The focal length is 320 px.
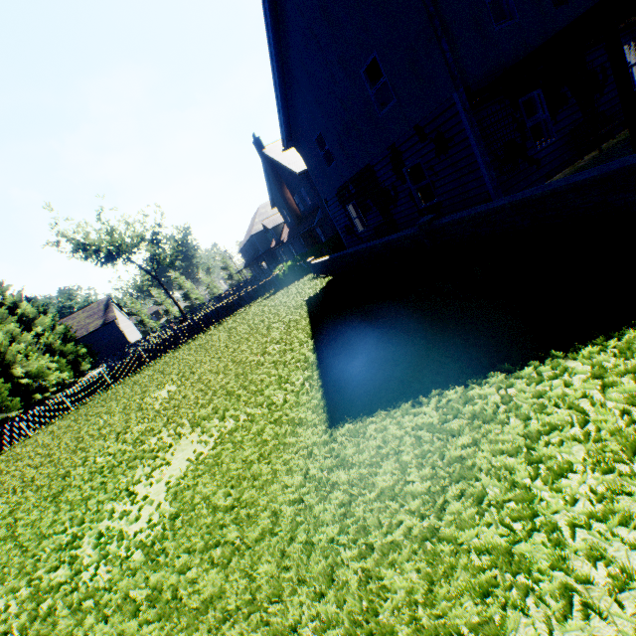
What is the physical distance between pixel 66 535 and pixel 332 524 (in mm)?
4757

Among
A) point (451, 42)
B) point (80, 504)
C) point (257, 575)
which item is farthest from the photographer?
point (451, 42)

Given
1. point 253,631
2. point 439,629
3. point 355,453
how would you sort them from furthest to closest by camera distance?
point 355,453 → point 253,631 → point 439,629

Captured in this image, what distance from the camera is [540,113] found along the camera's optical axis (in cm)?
1009

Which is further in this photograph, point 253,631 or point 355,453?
point 355,453

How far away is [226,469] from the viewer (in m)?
4.06

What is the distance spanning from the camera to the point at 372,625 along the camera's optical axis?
1.79 meters

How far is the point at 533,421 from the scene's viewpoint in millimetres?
2535

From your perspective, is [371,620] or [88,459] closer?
[371,620]

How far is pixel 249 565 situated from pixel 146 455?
171 inches

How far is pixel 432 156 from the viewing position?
1032cm

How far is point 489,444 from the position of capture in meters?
2.46

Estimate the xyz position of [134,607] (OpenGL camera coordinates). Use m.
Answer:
(-1.61, -2.55, -2.80)

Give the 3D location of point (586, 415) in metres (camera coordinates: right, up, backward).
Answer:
(1.94, -0.71, -2.29)

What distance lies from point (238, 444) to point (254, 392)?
69.5 inches

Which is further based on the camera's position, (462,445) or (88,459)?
(88,459)

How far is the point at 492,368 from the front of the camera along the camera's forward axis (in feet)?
10.9

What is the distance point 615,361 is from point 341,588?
2720mm

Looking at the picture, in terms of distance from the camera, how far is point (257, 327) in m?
12.8

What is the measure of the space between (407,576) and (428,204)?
11722mm

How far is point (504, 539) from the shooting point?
6.08ft

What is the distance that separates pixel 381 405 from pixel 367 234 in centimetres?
1367

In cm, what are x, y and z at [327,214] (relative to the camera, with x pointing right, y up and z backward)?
(80, 883, -2705)
